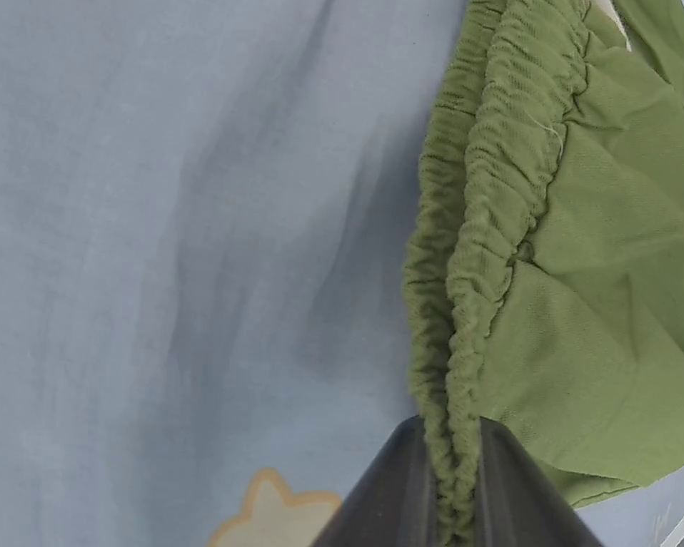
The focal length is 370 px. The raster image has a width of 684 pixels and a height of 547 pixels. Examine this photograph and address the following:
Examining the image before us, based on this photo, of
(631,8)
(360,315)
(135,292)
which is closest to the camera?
(135,292)

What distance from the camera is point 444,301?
8.8 cm

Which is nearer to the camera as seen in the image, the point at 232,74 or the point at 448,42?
the point at 232,74

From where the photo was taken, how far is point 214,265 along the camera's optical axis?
0.268 ft

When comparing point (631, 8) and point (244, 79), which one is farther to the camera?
point (631, 8)

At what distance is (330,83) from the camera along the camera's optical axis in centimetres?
9.0

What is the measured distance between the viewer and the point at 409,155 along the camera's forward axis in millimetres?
101

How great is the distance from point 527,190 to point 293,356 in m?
0.070

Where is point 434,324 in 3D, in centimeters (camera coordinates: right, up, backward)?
(2.2, -1.2, -8.8)

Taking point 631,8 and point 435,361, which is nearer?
point 435,361

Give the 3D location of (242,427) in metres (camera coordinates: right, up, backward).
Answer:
(-0.024, -0.035, -0.085)

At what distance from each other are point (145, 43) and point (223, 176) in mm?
35

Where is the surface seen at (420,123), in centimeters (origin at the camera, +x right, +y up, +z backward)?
(2.2, 4.4, -10.2)

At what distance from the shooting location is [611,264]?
3.68 inches

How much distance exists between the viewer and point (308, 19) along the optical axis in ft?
0.282

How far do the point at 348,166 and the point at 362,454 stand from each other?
76mm

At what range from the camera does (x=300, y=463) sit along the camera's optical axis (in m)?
0.090

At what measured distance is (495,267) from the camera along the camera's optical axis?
0.085 meters

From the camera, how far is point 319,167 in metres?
0.091

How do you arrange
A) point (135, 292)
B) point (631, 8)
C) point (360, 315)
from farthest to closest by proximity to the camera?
1. point (631, 8)
2. point (360, 315)
3. point (135, 292)

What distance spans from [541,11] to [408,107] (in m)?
0.048

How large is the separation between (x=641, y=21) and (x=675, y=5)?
0.034m
